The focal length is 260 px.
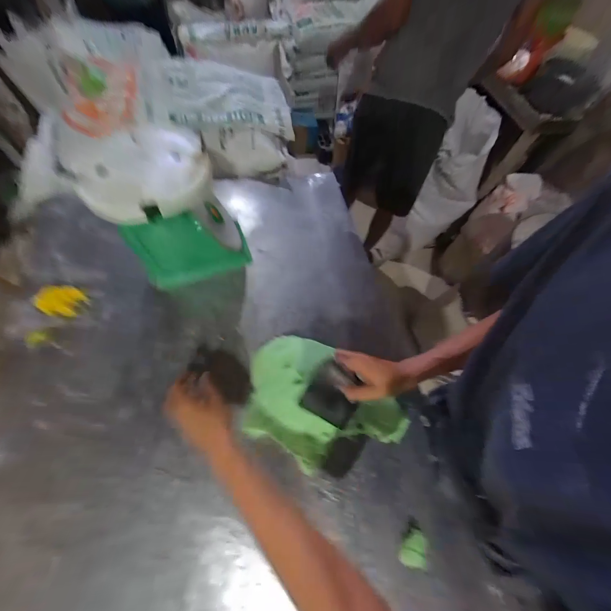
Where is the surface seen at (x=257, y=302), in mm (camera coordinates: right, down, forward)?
(-123, -8, 673)

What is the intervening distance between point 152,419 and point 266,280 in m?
0.391

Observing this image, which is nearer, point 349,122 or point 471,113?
point 471,113

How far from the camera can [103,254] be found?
66.2cm

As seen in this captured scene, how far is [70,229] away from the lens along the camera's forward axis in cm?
69.8

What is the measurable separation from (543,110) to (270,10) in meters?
1.693

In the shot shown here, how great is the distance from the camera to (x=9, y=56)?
1.191 meters

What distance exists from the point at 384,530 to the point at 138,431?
0.498m

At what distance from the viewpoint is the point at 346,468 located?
1.714 feet

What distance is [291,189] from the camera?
2.837 feet

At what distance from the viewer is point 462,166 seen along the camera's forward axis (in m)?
1.265

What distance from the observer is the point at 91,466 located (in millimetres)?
488

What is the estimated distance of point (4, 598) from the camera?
402 mm

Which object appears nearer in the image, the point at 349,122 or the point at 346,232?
the point at 346,232

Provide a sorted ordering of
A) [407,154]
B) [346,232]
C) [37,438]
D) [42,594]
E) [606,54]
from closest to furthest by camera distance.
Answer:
[42,594] < [37,438] < [346,232] < [407,154] < [606,54]

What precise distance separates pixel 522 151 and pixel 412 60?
0.889m

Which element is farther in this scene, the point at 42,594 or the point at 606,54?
the point at 606,54

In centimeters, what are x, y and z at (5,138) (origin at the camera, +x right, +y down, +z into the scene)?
(-155.0, -86.2, 135.9)

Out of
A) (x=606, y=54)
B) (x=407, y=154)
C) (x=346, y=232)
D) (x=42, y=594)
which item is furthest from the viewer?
(x=606, y=54)

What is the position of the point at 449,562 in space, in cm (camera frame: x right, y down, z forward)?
(25.1, 45.0, 46.0)

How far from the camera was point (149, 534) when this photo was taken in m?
0.452

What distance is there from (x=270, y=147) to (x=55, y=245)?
2.158 ft

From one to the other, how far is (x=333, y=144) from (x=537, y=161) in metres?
1.259
